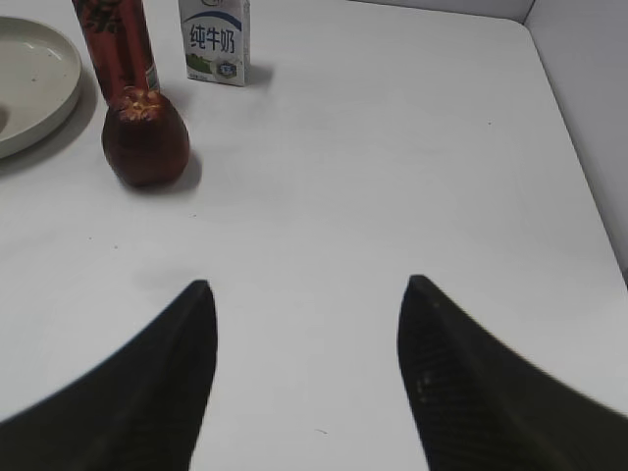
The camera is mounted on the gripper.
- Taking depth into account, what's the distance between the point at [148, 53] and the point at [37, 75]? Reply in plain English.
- Estimated: 15.6 cm.
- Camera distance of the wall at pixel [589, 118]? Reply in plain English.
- I'd say 47.0 cm.
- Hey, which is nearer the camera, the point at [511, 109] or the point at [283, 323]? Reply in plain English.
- It looks like the point at [283, 323] is nearer.
